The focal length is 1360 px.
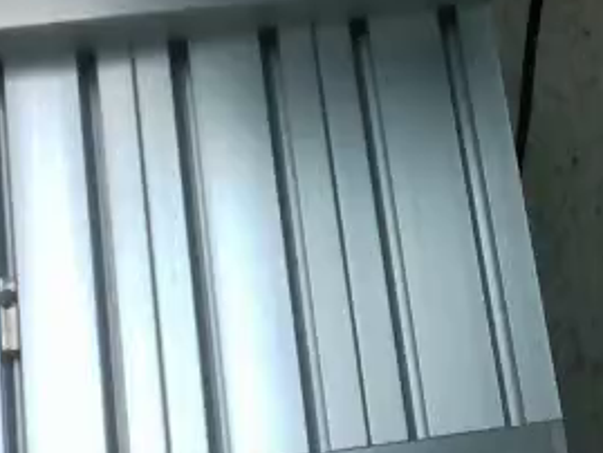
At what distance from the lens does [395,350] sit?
1.381 feet

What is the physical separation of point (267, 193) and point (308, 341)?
0.049 meters

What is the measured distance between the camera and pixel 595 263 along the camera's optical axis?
1.216m

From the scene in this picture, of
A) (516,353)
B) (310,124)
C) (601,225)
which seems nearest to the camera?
(516,353)

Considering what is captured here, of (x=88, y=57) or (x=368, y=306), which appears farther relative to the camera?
(x=88, y=57)

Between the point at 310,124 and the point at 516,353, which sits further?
the point at 310,124

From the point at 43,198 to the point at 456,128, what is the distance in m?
0.133

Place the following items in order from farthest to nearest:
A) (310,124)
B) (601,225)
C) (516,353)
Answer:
(601,225) > (310,124) > (516,353)

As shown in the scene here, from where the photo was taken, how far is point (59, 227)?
0.436m

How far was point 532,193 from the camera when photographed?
123.8 centimetres

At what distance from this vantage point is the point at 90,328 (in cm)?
42.5

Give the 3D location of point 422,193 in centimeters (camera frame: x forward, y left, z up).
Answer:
(43.4, -3.9, 1.0)

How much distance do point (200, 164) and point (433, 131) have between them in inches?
2.98

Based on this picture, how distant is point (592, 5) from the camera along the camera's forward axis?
50.73 inches

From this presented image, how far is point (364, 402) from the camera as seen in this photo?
0.416 metres

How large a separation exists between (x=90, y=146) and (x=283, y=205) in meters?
0.065

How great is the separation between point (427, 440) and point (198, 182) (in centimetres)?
11.0

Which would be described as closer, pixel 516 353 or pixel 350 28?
pixel 516 353

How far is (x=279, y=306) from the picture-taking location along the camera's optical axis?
1.396ft

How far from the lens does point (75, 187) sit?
0.439 metres

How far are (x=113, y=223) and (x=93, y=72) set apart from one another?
0.172 feet

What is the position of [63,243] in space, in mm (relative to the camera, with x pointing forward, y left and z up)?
(434, 74, -5)

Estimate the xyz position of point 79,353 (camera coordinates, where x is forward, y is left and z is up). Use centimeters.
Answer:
(42.3, 6.7, -3.9)
